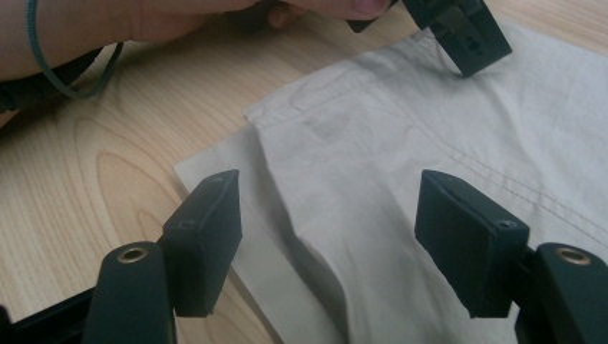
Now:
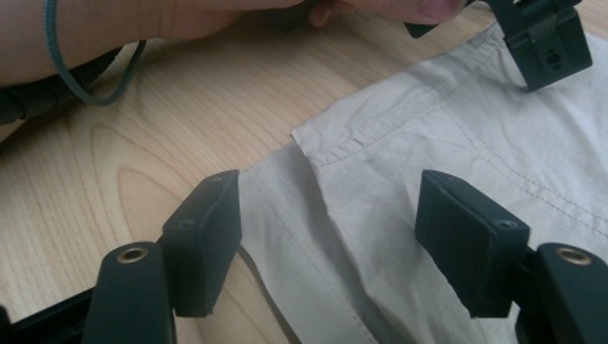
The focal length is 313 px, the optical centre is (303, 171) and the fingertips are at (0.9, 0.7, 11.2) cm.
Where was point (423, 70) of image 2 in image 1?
[365, 59]
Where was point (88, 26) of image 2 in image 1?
[66, 29]
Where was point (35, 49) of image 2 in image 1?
[20, 50]
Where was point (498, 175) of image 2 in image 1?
[429, 143]
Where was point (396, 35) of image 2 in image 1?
[350, 33]
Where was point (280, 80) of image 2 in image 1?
[243, 76]
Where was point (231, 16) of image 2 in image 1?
[197, 21]
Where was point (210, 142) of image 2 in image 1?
[178, 129]
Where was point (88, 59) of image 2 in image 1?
[68, 59]
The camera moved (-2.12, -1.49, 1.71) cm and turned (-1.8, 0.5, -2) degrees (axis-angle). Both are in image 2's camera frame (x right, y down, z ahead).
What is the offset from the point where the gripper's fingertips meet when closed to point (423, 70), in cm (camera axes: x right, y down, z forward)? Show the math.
Match in image 1: (365, 59)
Lens distortion: small
Without the rotation = (365, 59) rotated by (1.8, -0.5, 2) degrees = (367, 50)
Shift in x = 367 - 423 = -56 px
Pixels from centre = 367 - 303 = 64 px
Depth = (focal length · move right - pixels from centre · move ahead) / shift = (313 · (-2.12) - 64 · 1.71) / (-56) = (-663.56 - 109.44) / (-56) = -773 / (-56) = 13.8 cm
Right of the camera = (x - centre x) · depth / focal length = (423 - 303) · 13.8 / 313 = 5.3 cm
Down from the camera = (y - centre y) · depth / focal length = (70 - 171) · 13.8 / 313 = -4.5 cm
Offset = (right, down, depth) - fingertips = (5.3, -4.5, 13.8) - (0.9, 0.7, 11.2) = (4.4, -5.2, 2.6) cm
Between the fingers? no
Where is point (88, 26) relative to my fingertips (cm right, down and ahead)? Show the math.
Match in image 1: (66, 29)
Lens distortion: small
Without the rotation = (66, 29) rotated by (1.8, -0.5, 2) degrees = (63, 7)
Shift in x = 63 - 88 = -25 px
Pixels from centre = 63 - 303 = -240 px
Depth = (focal length · move right - pixels from centre · move ahead) / shift = (313 · (-2.12) - (-240) · 1.71) / (-25) = (-663.56 - (-410.4)) / (-25) = -253.16 / (-25) = 10.1 cm
Right of the camera = (x - centre x) · depth / focal length = (88 - 303) · 10.1 / 313 = -6.9 cm
Down from the camera = (y - centre y) · depth / focal length = (26 - 171) · 10.1 / 313 = -4.7 cm
Offset = (right, down, depth) - fingertips = (-6.9, -4.7, 10.1) - (0.9, 0.7, 11.2) = (-7.8, -5.4, -1.1) cm
Between the fingers? no
